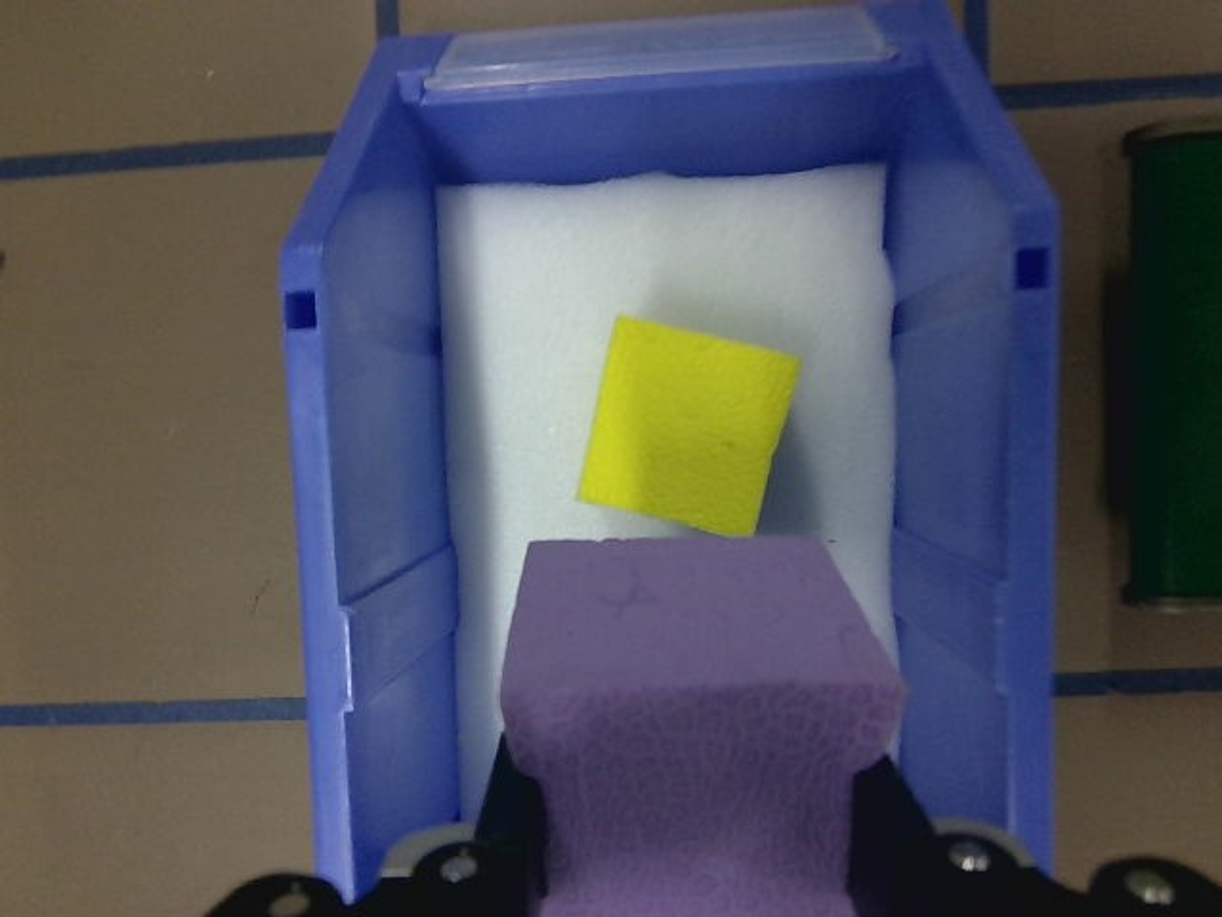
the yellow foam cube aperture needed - 5.7 centimeters
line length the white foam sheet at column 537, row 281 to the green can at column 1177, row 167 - 22.0 centimeters
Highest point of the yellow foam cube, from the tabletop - 9.3 centimeters
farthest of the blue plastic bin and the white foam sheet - The white foam sheet
